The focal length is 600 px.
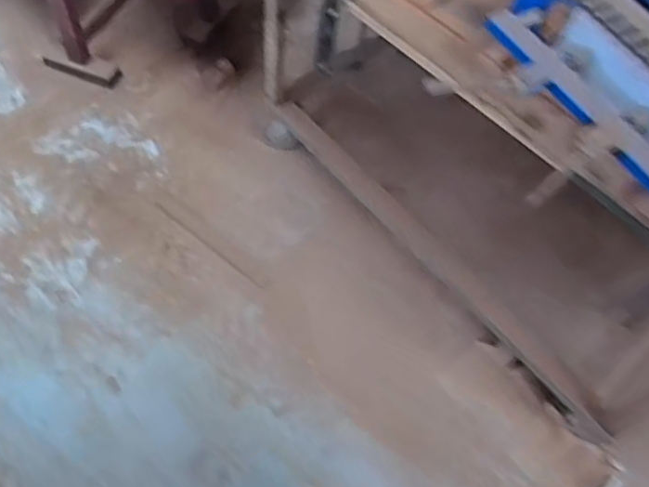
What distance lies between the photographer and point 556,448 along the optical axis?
1.471 metres

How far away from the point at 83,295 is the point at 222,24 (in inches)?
40.16

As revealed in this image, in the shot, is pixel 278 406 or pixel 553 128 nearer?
pixel 553 128

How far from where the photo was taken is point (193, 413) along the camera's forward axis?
4.696 feet

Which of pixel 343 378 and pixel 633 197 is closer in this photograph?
pixel 633 197

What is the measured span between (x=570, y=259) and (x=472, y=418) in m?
0.575

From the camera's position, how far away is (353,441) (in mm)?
1442

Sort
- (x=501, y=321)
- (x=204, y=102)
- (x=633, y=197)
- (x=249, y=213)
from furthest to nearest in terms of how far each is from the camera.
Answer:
(x=204, y=102), (x=249, y=213), (x=501, y=321), (x=633, y=197)

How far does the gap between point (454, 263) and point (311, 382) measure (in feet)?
1.472

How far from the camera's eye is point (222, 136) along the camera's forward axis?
178.7cm

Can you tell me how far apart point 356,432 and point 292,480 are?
0.612 feet

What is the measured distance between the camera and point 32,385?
142.1 centimetres

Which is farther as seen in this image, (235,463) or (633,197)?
(235,463)

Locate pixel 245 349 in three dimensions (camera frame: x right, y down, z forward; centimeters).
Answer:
(-19.8, 25.8, 151.7)

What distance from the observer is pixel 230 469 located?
4.623 feet

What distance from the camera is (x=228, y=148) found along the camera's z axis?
1.778m

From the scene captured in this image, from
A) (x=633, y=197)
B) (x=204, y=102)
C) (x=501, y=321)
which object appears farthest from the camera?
(x=204, y=102)

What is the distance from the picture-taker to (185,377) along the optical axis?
145.1cm

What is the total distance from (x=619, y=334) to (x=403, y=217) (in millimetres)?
579

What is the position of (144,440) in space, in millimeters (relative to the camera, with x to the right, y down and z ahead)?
(-408, 438, 1388)

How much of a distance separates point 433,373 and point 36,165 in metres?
1.245

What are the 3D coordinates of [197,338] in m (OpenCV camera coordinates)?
(-0.314, 0.228, 1.495)

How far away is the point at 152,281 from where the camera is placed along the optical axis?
1587 mm
